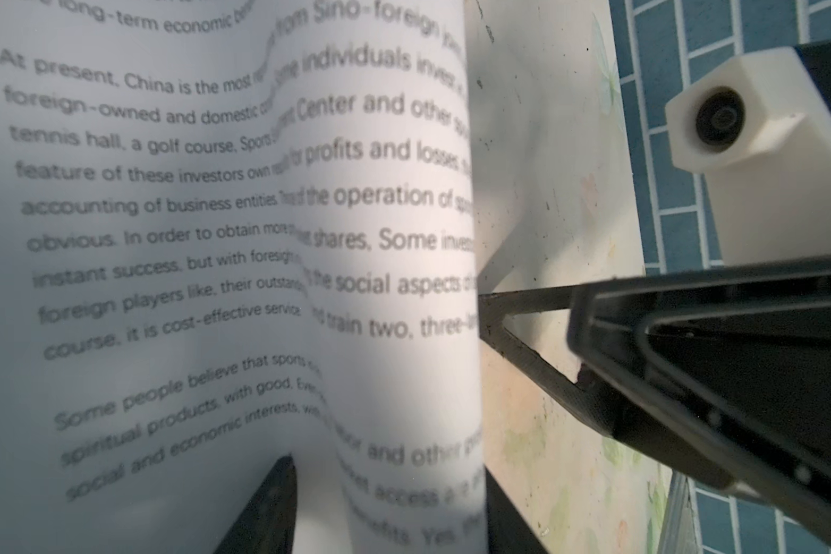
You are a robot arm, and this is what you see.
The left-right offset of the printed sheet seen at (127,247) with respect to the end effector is 5 cm to the left.
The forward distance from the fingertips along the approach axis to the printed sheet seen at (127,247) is 1 cm.
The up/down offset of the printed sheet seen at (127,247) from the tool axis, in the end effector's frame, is 6 cm up.
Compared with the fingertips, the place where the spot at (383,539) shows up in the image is lower.
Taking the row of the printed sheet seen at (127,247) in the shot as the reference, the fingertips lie below it.
